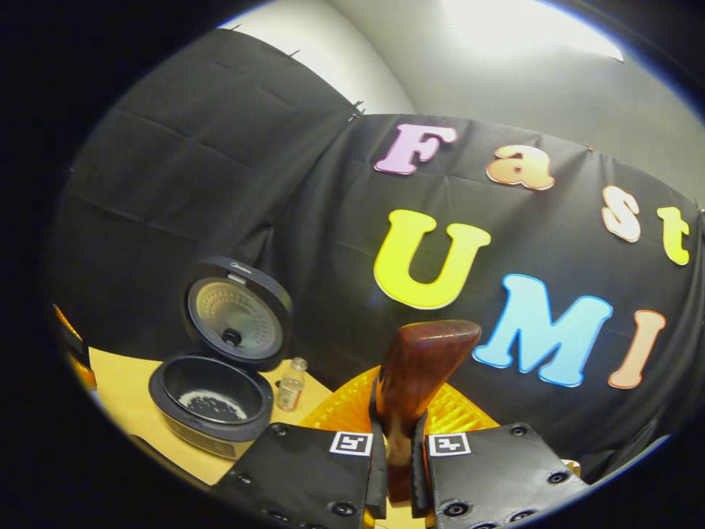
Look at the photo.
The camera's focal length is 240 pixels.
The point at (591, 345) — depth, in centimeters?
I'd say 35.6 cm.
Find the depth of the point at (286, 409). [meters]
Roughly 0.503 m.
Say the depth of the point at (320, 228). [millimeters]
I'd estimate 907 mm.
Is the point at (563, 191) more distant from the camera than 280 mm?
yes
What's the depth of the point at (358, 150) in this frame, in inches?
The depth is 38.3 in.
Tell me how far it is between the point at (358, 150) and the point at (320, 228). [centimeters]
Close to 45.6 cm.
